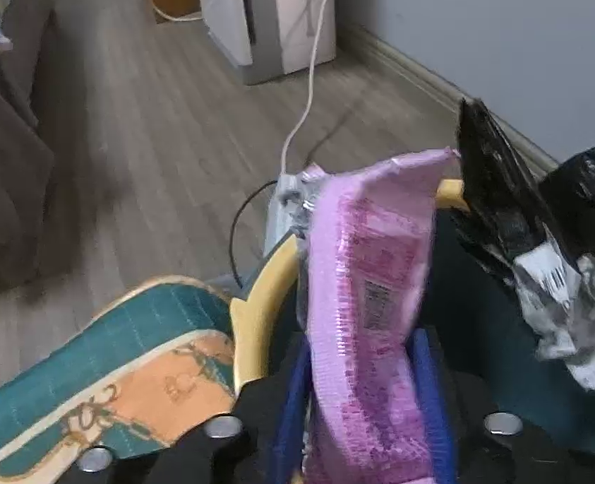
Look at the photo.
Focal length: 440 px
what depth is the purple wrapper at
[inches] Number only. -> 4.4
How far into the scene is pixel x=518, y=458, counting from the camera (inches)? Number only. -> 2.4
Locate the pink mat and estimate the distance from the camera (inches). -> not visible
